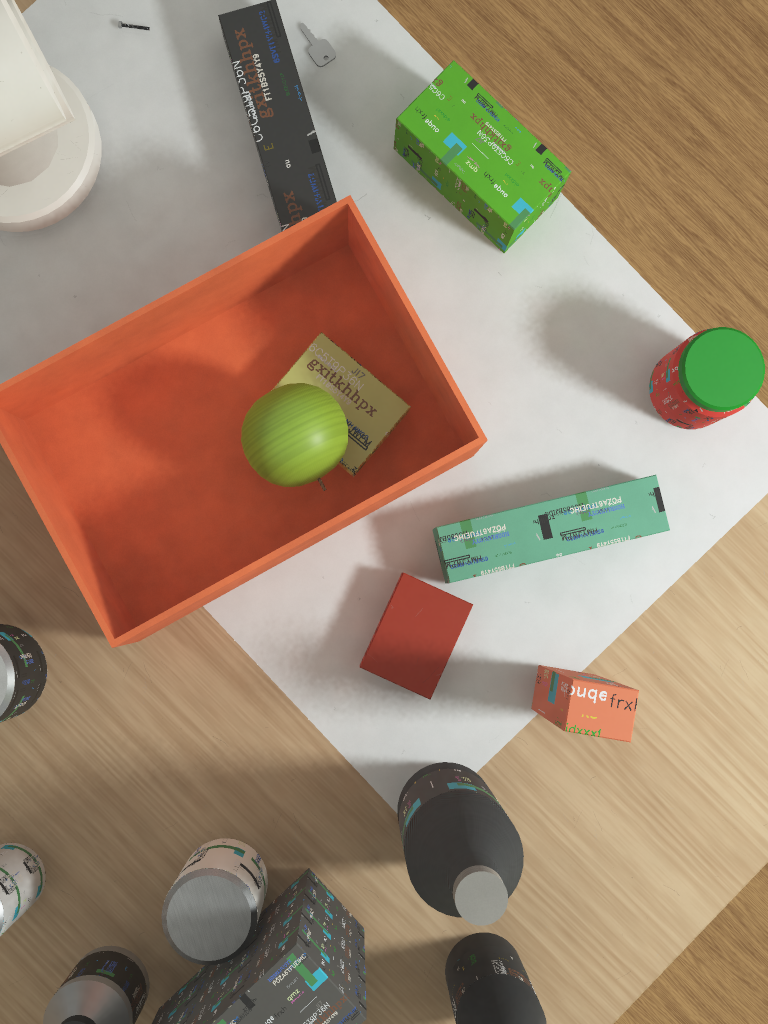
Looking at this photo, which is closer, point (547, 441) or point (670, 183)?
point (547, 441)

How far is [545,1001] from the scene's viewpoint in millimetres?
1061

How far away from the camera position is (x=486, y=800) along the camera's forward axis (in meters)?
0.90

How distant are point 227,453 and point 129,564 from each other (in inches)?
4.56

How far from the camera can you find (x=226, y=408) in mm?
1078

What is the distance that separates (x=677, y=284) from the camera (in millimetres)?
1988

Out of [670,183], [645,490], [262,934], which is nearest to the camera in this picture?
[262,934]

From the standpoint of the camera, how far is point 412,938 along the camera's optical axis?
1062mm

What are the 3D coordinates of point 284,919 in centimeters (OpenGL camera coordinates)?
(-6.9, -28.2, -94.6)

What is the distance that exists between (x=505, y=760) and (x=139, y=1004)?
0.33 meters

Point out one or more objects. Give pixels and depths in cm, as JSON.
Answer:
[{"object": "jar", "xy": [707, 378], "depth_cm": 98.4}, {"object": "key", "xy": [318, 48], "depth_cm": 109.6}]

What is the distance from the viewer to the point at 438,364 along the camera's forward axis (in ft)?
3.17

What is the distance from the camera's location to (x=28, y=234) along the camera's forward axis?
3.562 ft

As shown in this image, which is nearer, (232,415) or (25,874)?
(25,874)

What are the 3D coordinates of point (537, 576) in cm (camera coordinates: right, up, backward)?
(12.1, -5.1, -107.9)

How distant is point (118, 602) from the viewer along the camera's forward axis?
1.04 metres

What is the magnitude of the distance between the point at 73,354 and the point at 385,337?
0.25 meters

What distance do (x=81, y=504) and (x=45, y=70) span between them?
1.085 ft
